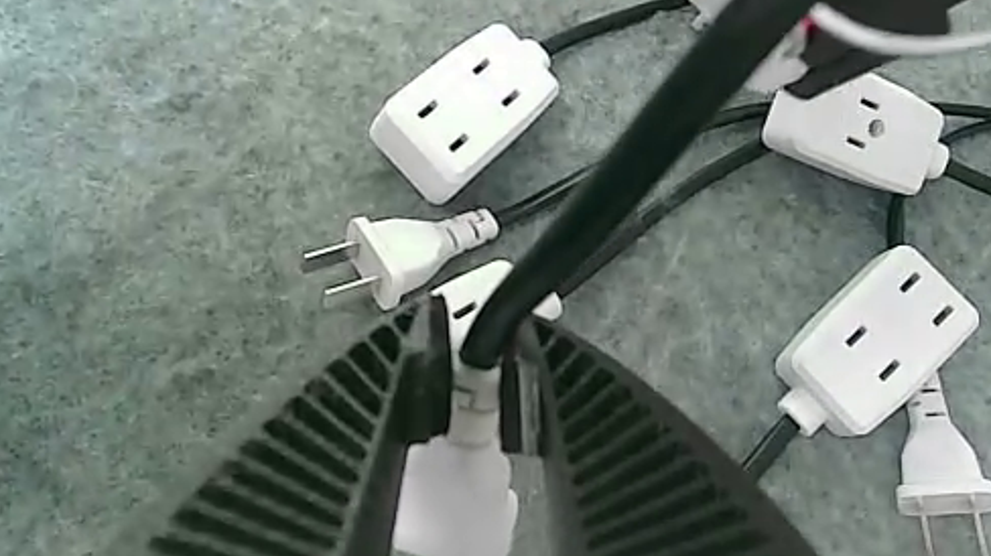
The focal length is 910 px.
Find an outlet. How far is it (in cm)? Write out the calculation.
Pixel: (870, 132)
Edges: (842, 177), (881, 77)
Apparent size = sqrt((881 - 842)**2 + (177 - 77)**2) = 107 px
Physical size ~ 3.1 cm
Depth = focal length * physical size / apparent size = 910 * 3.1 / 107 = 26.4 cm
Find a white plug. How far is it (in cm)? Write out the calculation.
Pixel: (464, 112)
Edges: (398, 168), (537, 42)
Apparent size = sqrt((537 - 398)**2 + (168 - 42)**2) = 188 px
Physical size ~ 5.3 cm
Depth = focal length * physical size / apparent size = 910 * 5.3 / 188 = 25.7 cm
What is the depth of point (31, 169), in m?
0.234
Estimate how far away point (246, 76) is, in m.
0.256
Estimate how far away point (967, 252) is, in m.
0.284
